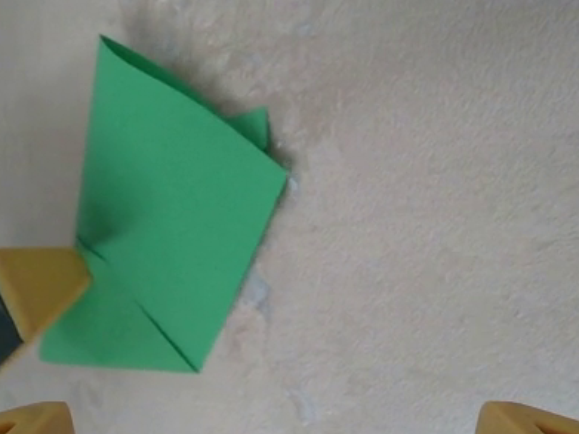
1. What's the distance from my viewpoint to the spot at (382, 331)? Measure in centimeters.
18
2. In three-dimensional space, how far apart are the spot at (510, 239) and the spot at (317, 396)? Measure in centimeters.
9
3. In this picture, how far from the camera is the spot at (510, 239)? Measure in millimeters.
147
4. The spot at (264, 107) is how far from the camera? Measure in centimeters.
19
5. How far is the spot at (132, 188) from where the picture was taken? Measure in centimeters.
24
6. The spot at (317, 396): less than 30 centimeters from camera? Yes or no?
yes
